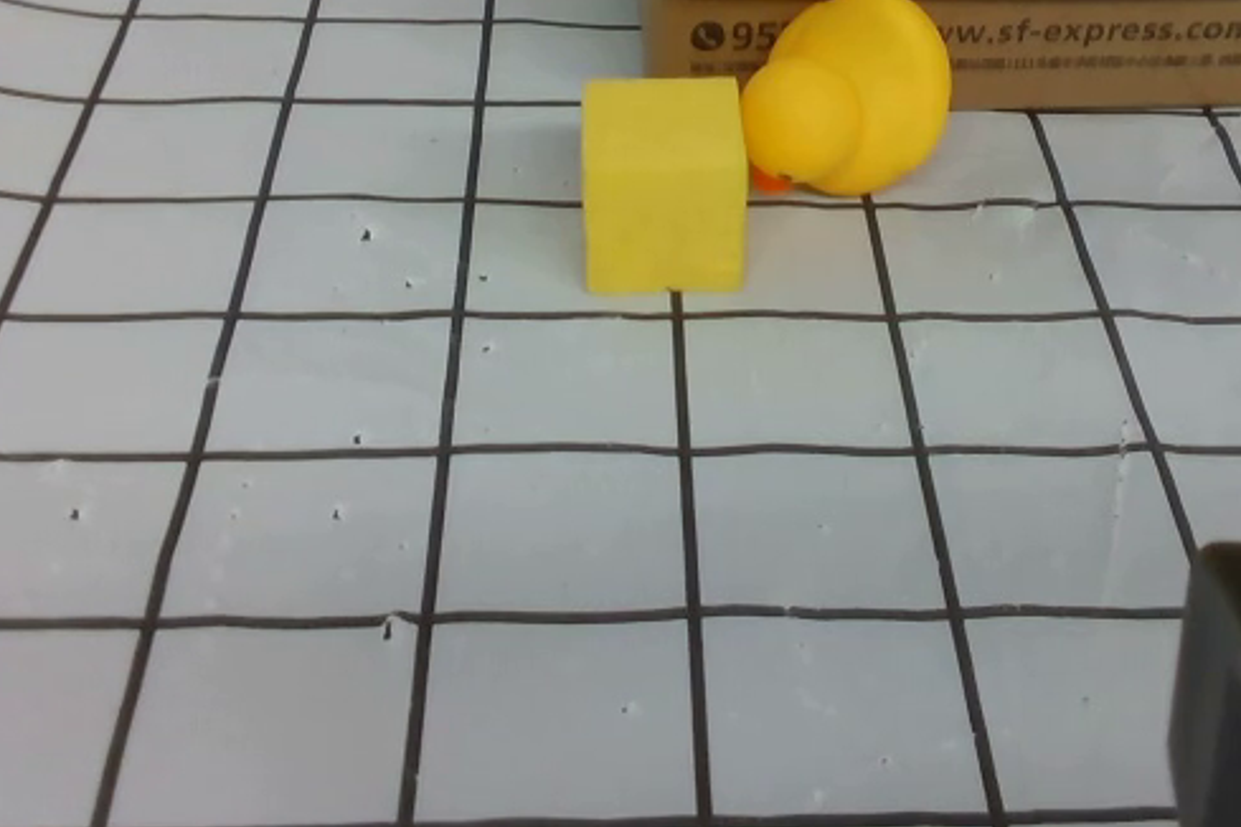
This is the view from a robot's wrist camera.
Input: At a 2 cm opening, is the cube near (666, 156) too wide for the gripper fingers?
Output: Yes.
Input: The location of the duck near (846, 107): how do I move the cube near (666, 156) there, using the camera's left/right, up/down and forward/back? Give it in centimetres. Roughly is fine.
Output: Right by 4 cm; up by 1 cm; forward by 3 cm.
